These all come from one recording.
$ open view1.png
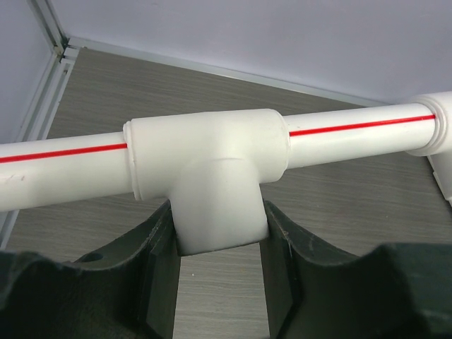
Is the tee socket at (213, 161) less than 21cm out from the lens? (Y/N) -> Y
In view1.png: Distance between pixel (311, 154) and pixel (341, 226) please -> Approx. 47.2cm
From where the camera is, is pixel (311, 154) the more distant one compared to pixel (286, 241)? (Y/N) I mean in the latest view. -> Y
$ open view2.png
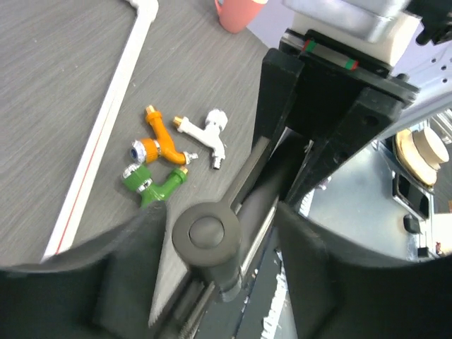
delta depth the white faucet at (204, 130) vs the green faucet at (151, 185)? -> Approx. 9.3cm
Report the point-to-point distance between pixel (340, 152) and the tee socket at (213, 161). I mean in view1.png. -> Approx. 6.1cm
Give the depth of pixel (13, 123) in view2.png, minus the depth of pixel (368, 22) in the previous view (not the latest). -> -14.7cm
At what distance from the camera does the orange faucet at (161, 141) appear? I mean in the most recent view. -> Approx. 43.4cm
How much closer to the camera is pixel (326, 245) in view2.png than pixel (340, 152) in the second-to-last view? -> 4.6cm
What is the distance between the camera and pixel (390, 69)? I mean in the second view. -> Approx. 14.1cm
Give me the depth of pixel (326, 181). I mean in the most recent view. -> Approx. 63.9cm
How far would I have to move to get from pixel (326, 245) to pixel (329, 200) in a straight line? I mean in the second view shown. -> Approx. 57.7cm
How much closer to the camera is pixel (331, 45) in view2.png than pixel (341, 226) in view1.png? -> 39.7cm
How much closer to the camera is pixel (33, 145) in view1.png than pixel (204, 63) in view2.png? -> 46.8cm
